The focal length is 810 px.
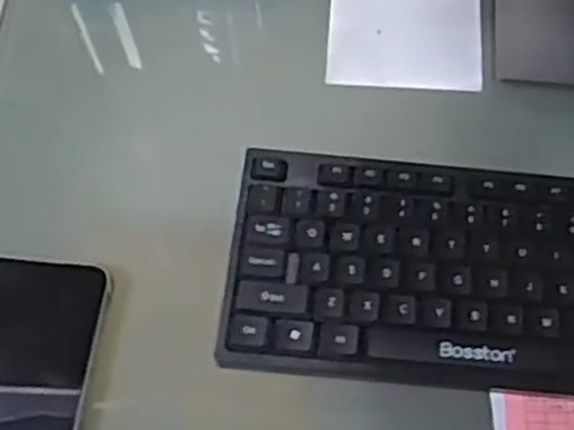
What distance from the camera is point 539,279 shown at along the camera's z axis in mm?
418

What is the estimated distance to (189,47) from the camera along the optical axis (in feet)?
2.508

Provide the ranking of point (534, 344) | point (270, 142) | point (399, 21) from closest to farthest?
1. point (534, 344)
2. point (399, 21)
3. point (270, 142)

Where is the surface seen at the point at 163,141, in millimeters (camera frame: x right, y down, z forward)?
(-117, -70, 807)

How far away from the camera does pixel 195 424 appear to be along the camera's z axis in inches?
20.65

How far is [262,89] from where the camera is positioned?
771mm

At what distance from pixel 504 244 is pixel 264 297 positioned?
13.2 centimetres

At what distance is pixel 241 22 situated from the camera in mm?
741

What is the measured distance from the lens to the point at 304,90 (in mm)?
759

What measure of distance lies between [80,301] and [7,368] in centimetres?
4.9

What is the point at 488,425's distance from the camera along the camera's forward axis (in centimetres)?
41.4

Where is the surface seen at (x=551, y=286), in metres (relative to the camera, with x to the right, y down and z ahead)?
(0.141, 0.038, 0.417)

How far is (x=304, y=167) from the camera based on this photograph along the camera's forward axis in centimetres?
46.1

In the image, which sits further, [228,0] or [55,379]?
[228,0]

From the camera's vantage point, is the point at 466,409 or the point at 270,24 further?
the point at 270,24

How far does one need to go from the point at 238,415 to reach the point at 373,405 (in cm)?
10.0

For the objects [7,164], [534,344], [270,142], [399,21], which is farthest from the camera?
[270,142]

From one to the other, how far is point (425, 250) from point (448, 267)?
1.5 centimetres

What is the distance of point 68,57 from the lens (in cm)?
75.7

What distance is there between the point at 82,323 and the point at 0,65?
0.596 feet

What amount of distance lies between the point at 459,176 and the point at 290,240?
0.102 m

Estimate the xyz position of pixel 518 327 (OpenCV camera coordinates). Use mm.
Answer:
(122, 59, 410)

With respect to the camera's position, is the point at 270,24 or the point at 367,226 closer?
the point at 367,226
